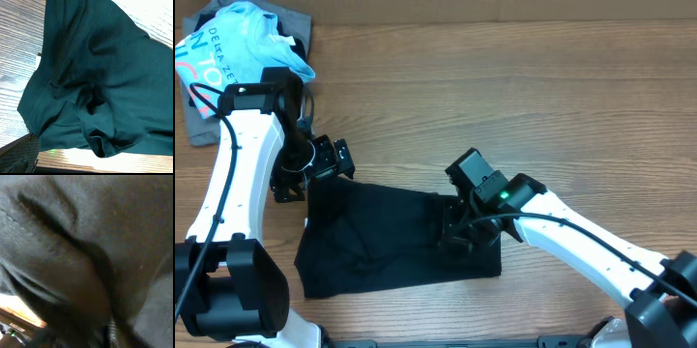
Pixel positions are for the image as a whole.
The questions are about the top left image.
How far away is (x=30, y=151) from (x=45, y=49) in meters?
0.134

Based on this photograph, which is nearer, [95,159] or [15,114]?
[15,114]

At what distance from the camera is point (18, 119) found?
0.270m

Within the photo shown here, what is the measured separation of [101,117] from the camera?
232 mm

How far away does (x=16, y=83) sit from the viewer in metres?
0.232

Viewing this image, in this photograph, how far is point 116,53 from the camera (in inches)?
7.68

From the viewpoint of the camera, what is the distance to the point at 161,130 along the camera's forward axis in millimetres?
268

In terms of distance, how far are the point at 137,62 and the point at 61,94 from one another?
0.112m

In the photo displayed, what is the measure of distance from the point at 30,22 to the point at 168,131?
0.279 m

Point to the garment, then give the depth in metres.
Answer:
(142,91), 0.217 metres

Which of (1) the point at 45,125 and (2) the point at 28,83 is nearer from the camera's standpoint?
(2) the point at 28,83

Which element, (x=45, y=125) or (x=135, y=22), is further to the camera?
(x=45, y=125)

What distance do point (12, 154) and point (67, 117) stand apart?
16.6 cm

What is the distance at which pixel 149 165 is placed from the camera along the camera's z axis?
0.350 m

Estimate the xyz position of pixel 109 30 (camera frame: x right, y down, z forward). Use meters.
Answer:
(0.027, -0.066, 0.181)

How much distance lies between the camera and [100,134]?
263 millimetres

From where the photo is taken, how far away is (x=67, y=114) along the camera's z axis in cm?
24.2

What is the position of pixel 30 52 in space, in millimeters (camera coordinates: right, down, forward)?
(-68, -42, 206)
